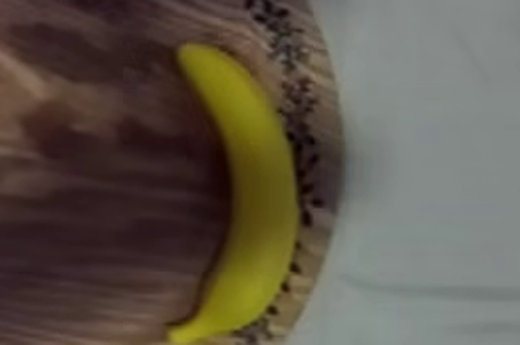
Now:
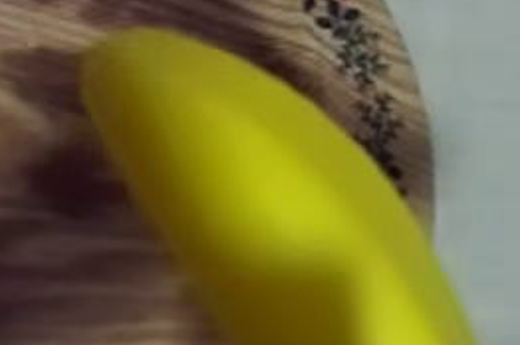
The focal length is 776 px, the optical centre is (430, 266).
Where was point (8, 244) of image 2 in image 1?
[0, 177]
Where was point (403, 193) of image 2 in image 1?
[315, 158]
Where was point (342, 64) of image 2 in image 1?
[272, 52]
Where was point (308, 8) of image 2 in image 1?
[248, 6]
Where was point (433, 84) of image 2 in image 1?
[347, 74]
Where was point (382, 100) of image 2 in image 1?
[302, 81]
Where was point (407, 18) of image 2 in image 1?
[328, 21]
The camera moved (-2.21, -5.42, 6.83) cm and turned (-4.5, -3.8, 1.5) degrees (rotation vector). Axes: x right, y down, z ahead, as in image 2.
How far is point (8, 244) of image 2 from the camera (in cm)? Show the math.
Match in image 1: (0, 177)
Lens distortion: too large to triangulate
Depth ≈ 26.2 cm
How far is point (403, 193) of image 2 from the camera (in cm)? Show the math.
Match in image 1: (315, 158)
Lens distortion: small
Corrected for the turn = (315, 158) rotated by (4.5, 3.8, -1.5) degrees = (362, 99)
Parallax in y = 99 − 193 = -94 px
Pixels from centre = 99 − 266 = -167 px
Depth = (focal length × move down − pixels from centre × move ahead) / parallax = (776 × (-5.42) − (-167) × 6.83) / (-94) = (-4205.92 − (-1140.61)) / (-94) = -3065.31 / (-94) = 32.6 cm
